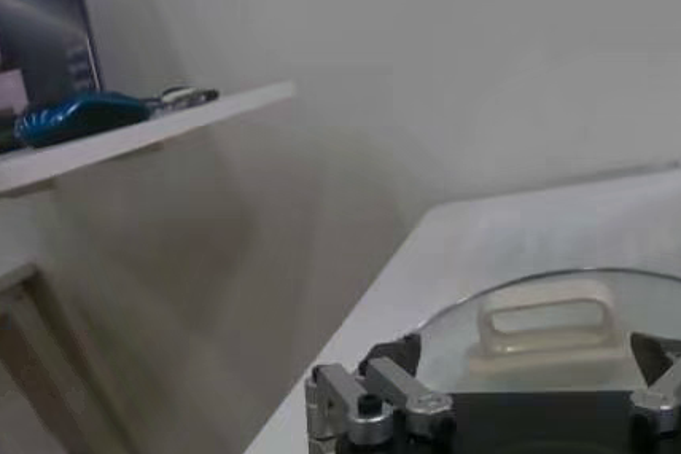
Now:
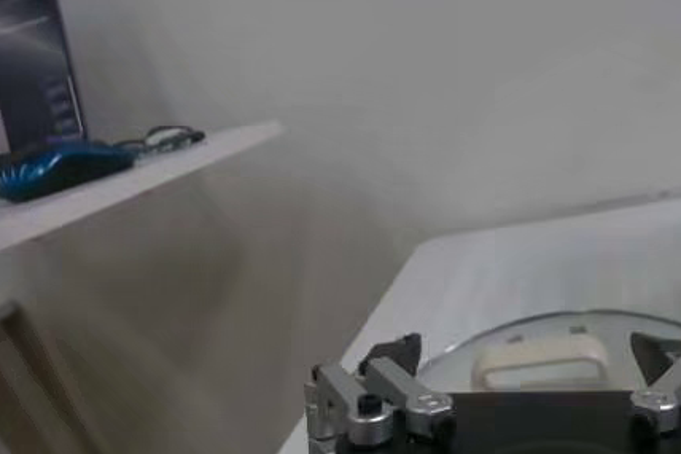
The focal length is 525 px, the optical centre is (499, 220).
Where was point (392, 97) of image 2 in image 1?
[403, 63]
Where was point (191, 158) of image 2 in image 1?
[204, 113]
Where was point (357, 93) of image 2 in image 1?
[368, 58]
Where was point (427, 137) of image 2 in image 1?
[437, 103]
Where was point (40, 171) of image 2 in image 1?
[59, 117]
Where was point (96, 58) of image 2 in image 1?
[112, 20]
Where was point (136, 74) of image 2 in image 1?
[151, 37]
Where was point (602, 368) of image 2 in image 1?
[607, 311]
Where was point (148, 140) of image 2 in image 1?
[164, 98]
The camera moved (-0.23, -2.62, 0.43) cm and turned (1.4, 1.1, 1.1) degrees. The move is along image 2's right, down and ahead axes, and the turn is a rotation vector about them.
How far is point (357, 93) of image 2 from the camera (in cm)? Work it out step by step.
Match in image 1: (368, 58)
Lens distortion: small
Corrected for the turn = (368, 58) rotated by (-1.4, -1.1, -1.1) degrees = (355, 74)
Disparity in y = 74 − 93 = -19 px
Pixels from centre = 74 − 220 = -146 px
Depth = (focal length × move down − pixels from centre × move ahead) / disparity = (525 × (-2.62) − (-146) × 0.43) / (-19) = (-1375.5 − (-62.78)) / (-19) = -1312.72 / (-19) = 69.1 cm
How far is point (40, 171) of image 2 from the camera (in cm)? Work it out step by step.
Match in image 1: (59, 117)
Lens distortion: too large to triangulate
Depth by eye ≈ 39.2 cm
